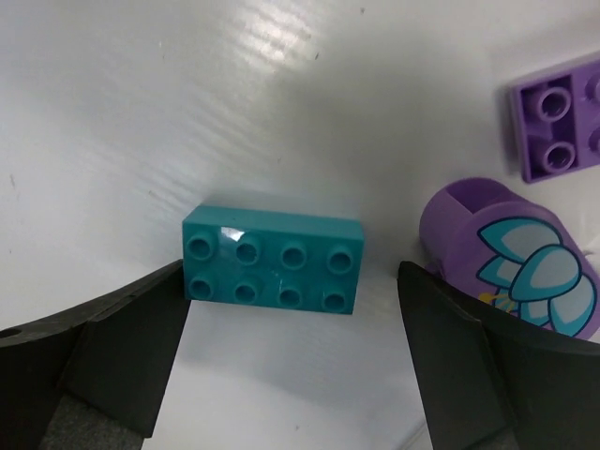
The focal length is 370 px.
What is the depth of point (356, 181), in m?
0.136
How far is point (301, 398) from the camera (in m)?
0.174
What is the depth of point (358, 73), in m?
0.123
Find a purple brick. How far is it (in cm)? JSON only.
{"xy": [562, 131], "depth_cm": 11.0}
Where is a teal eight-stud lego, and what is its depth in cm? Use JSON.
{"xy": [272, 258], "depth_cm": 12.6}
